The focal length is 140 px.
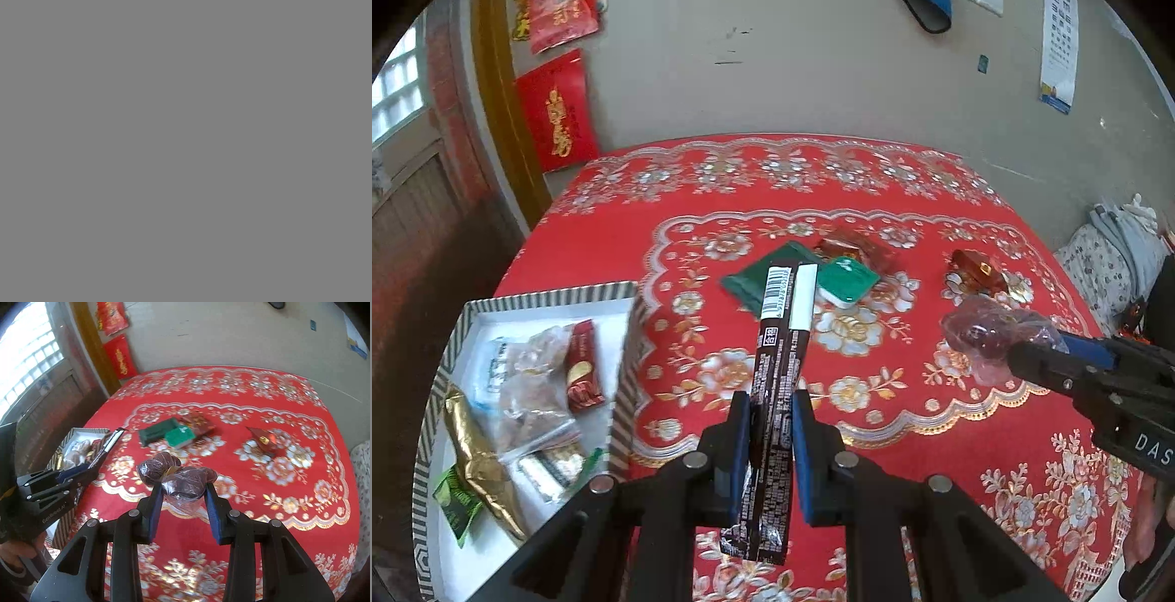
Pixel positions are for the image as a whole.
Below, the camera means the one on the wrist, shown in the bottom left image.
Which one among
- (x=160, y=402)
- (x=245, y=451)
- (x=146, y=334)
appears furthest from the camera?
(x=146, y=334)

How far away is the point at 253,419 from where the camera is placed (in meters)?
0.289

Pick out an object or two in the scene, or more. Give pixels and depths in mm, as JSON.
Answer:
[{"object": "tray", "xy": [76, 433], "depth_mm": 399}]

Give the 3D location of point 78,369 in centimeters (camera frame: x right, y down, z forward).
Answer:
(-54.7, -44.1, 49.9)

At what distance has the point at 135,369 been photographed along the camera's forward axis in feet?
2.064

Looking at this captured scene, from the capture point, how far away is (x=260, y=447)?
22.1cm

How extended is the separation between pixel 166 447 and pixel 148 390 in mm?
297

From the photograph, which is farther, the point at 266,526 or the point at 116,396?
the point at 116,396

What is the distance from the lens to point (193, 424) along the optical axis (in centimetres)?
28.1

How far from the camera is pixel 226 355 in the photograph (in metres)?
0.475

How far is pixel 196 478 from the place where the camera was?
11.7cm

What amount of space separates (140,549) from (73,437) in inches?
17.33

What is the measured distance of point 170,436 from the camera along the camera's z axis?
28.1cm

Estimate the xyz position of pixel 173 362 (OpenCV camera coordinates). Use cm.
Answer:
(-4.5, -42.6, 57.0)

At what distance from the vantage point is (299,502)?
0.534ft

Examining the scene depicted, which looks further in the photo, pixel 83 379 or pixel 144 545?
pixel 83 379

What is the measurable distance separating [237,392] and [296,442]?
219 mm

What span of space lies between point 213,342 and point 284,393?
344 millimetres
